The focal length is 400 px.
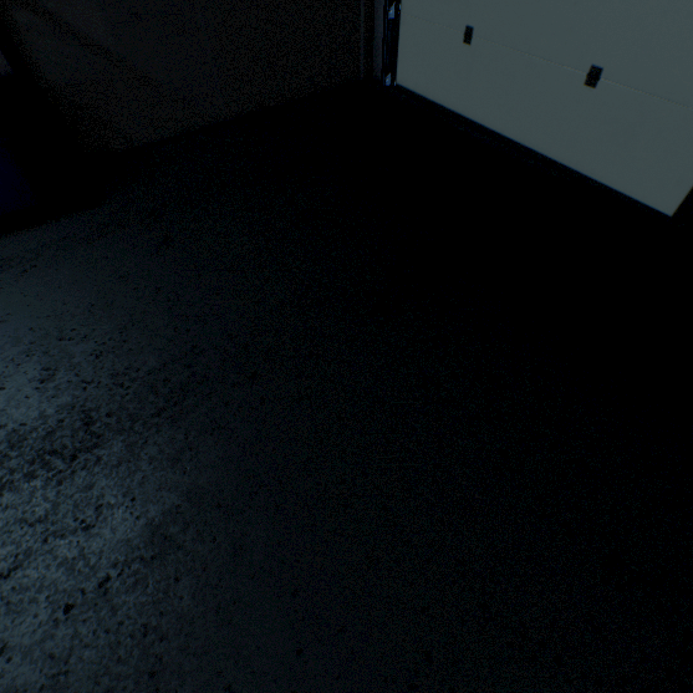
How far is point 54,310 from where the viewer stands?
183 cm

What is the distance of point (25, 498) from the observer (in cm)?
132

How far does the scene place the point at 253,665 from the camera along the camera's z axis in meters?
1.06

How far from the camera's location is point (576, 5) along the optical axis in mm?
1947

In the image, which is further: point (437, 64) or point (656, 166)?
point (437, 64)

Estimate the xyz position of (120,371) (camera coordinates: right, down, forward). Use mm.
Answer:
(-931, 100, 1619)

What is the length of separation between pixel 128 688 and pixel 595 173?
2971 mm

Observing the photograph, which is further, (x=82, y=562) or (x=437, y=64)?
(x=437, y=64)

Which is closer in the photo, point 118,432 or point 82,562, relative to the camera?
point 82,562

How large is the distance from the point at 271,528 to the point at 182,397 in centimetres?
62

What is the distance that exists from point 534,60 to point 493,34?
0.34 metres

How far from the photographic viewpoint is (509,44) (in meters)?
2.31

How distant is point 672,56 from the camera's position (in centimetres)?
175

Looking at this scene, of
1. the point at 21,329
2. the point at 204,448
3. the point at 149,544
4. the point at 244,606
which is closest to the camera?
the point at 244,606

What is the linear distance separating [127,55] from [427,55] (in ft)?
6.62

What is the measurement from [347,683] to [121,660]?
1.96 ft

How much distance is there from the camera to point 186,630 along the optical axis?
110 centimetres

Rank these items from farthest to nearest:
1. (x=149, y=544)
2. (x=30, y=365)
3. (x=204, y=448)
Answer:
1. (x=30, y=365)
2. (x=204, y=448)
3. (x=149, y=544)

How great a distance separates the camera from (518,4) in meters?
2.16

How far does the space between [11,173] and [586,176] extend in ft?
10.4

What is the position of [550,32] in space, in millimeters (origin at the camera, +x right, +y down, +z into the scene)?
(1090, -1683, 2100)

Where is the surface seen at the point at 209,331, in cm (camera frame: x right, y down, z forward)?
(-60, -7, 173)

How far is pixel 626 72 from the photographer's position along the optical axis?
1.92 meters
